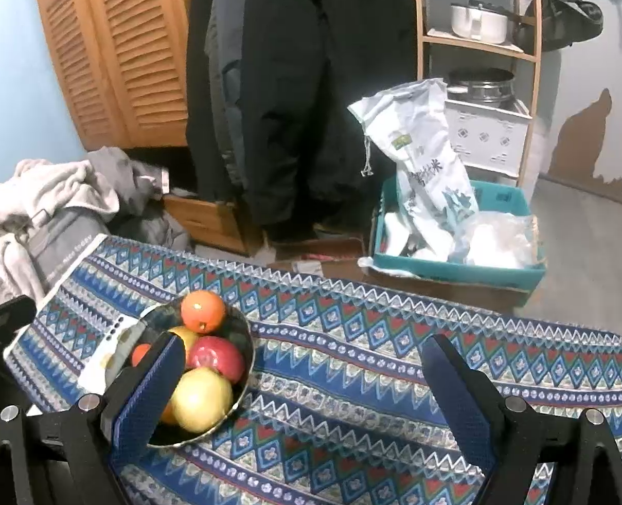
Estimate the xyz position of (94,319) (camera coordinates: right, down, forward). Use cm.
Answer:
(-42.4, 13.2, 50.9)

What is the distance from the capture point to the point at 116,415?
0.213 ft

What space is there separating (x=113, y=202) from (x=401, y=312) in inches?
30.51

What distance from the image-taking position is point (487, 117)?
0.601 meters

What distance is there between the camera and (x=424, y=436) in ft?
1.077

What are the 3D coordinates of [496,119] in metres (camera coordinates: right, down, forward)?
(0.428, -0.304, 0.594)

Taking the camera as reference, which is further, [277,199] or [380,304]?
[277,199]

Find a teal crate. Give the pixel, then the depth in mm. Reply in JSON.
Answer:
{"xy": [456, 249], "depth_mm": 582}

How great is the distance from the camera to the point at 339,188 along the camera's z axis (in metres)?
0.722

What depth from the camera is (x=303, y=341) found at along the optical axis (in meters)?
0.425

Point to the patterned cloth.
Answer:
[420,357]

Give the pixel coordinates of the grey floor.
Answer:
[590, 238]

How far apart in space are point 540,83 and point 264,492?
1223 millimetres

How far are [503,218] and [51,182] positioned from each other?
99.5cm

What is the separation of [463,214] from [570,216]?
1.034 m

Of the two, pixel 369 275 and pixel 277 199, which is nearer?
pixel 369 275

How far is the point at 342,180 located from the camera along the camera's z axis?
698mm

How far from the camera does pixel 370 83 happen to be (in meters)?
0.565

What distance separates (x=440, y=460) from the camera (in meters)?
0.302
